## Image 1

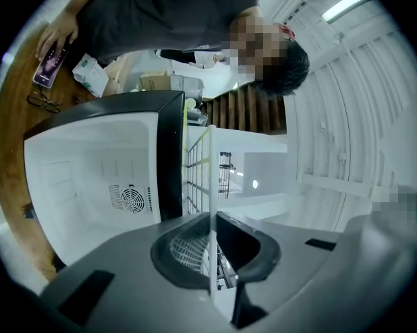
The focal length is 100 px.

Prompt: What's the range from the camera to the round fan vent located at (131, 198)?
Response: ~0.28 metres

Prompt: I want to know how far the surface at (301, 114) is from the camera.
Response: ~1.10 metres

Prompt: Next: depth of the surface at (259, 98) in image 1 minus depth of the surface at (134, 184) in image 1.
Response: ~1.51 metres

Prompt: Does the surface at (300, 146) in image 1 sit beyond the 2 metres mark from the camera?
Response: no

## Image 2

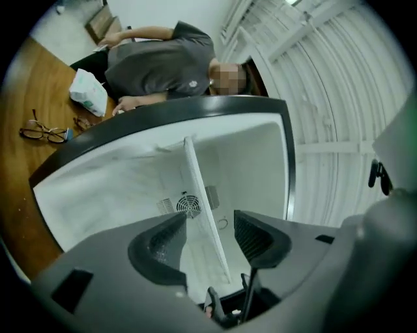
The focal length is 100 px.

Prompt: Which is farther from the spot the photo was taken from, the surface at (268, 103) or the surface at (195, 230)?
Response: the surface at (195, 230)

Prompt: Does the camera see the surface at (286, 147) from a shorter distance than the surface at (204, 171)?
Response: yes

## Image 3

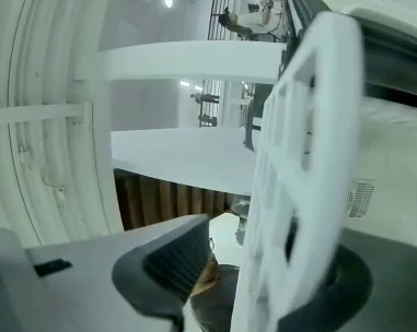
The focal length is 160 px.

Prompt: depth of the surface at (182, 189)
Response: ~2.63 metres

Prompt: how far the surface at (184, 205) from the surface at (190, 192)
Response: ~0.24 metres

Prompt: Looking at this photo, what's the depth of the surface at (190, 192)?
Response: ~2.79 metres

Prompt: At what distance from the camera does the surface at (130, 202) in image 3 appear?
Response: ~2.12 metres

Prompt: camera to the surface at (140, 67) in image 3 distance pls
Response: ~1.03 metres

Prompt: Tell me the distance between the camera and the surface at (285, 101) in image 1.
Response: ~1.27 metres

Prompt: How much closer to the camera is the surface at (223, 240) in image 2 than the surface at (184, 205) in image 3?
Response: 2.38 metres

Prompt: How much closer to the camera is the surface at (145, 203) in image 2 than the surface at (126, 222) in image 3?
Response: 1.96 metres

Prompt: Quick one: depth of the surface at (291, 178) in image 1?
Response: ~1.30 metres

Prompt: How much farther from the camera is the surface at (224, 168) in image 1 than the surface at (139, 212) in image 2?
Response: 6.22 metres

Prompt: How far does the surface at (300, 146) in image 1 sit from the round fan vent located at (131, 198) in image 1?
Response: ~1.82 metres

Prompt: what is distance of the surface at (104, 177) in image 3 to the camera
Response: ~1.65 metres

